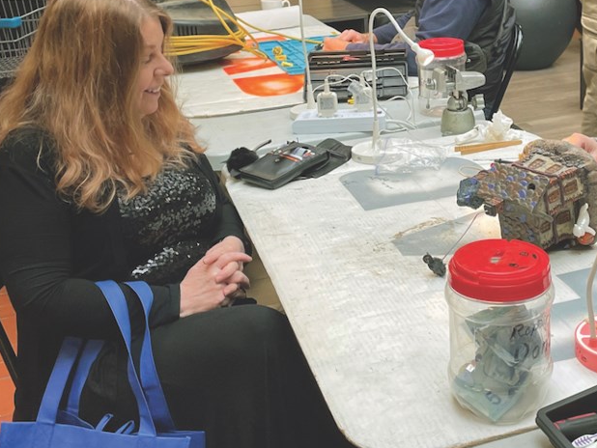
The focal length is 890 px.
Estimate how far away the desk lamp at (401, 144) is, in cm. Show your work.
Opposite edges: (404, 26), (384, 172)
Physical size ≈ 34.9 cm
Size in pixels = √((404 − 384)² + (172 − 26)²) = 147 px
Depth = focal length × physical size ÷ size in pixels = 890 × 34.9 ÷ 147 = 211.3 cm
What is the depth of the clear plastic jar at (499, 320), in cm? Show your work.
Opposite edges: (499, 239), (499, 424)
Physical size ≈ 23.0 cm
Size in pixels = 424 − 239 = 185 px
Depth = focal length × physical size ÷ size in pixels = 890 × 23.0 ÷ 185 = 110.6 cm
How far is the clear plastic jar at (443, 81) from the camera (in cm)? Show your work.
Opposite edges: (441, 37), (441, 115)
Physical size ≈ 20.1 cm
Size in pixels = 115 − 37 = 78 px
Depth = focal length × physical size ÷ size in pixels = 890 × 20.1 ÷ 78 = 229.3 cm
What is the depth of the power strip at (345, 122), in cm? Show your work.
Opposite edges: (291, 126), (387, 118)
Physical size ≈ 24.3 cm
Size in pixels = √((387 − 291)² + (126 − 118)²) = 96 px
Depth = focal length × physical size ÷ size in pixels = 890 × 24.3 ÷ 96 = 225.3 cm
